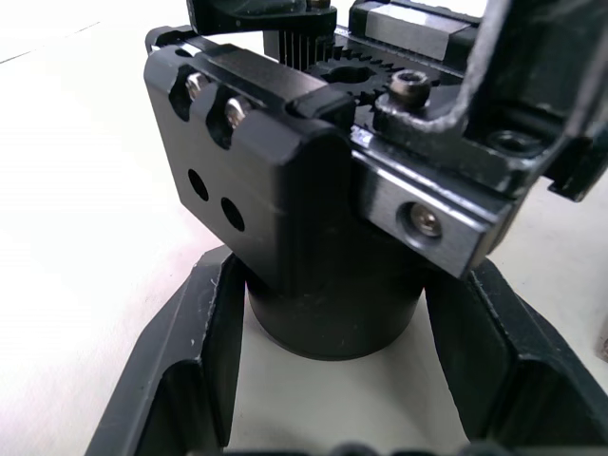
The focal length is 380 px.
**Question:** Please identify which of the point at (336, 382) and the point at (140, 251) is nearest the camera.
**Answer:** the point at (336, 382)

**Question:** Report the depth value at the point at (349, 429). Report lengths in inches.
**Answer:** 3 in

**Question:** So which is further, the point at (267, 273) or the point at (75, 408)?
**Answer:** the point at (75, 408)

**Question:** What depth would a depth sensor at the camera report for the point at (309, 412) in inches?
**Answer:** 3 in

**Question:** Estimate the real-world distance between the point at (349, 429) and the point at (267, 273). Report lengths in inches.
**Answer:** 2 in

